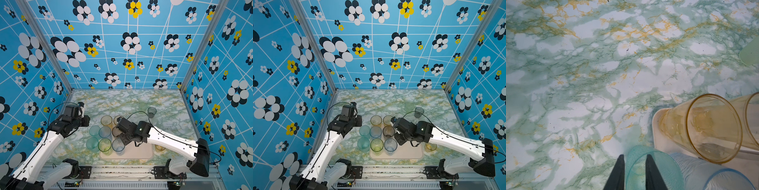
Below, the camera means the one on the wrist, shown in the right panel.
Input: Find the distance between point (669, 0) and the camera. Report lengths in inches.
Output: I'd say 15.2in.
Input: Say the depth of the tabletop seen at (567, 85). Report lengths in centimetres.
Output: Somewhere near 28.7cm.
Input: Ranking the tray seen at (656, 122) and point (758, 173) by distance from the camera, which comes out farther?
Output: The tray seen at (656, 122).
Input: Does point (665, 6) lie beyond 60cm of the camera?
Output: no
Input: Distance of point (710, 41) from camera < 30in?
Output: yes
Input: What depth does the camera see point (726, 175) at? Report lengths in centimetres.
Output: Somewhere near 15.9cm.
